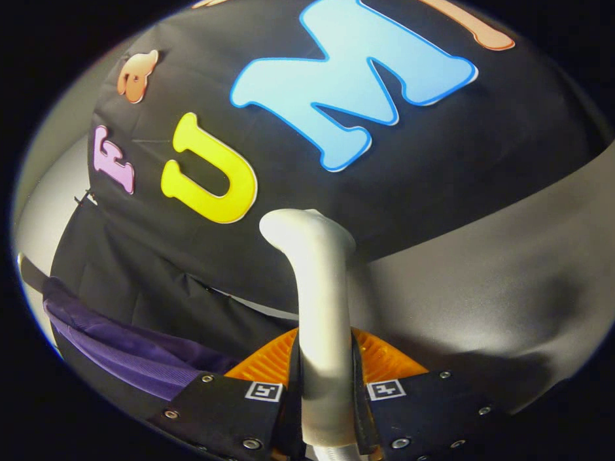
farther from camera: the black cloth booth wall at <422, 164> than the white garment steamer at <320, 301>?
yes

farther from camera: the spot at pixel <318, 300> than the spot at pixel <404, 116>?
no

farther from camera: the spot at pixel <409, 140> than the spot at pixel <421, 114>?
yes

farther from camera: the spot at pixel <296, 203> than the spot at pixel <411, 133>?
yes

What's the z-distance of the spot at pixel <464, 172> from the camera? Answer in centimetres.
29

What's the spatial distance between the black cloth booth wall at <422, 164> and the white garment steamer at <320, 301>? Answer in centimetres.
33

